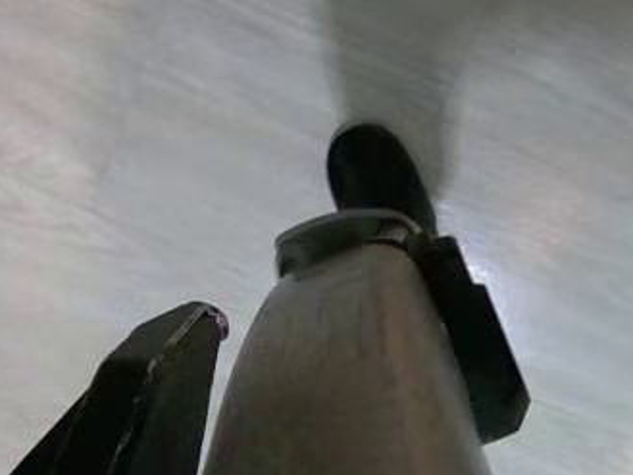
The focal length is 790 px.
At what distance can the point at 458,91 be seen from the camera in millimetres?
586

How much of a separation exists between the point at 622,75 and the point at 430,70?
5.67 inches

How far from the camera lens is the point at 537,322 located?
2.032 ft

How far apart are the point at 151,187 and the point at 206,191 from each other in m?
0.04

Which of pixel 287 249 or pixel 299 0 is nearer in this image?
pixel 287 249

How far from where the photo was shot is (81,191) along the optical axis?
62.4cm

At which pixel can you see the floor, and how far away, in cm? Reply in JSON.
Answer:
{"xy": [8, 114], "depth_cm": 61.9}

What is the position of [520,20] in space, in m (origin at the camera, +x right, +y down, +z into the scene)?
(0.150, -0.161, 0.566)

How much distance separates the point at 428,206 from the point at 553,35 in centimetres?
15.7

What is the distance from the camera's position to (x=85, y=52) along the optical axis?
60.4cm

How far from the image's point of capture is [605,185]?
588 millimetres

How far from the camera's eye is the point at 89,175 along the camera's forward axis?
0.62 meters

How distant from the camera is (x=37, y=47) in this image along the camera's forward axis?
0.60m

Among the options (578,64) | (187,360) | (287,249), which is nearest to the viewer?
(187,360)

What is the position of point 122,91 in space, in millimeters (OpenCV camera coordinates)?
(-145, -111, 610)

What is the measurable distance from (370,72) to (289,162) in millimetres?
93

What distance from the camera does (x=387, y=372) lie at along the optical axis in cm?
15.1

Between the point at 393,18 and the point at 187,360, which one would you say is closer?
the point at 187,360
